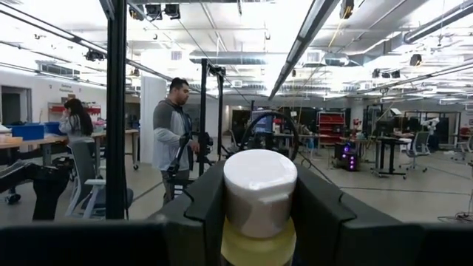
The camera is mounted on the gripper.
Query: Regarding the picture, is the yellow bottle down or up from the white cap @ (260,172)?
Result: Down
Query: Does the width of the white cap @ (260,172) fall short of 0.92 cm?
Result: No
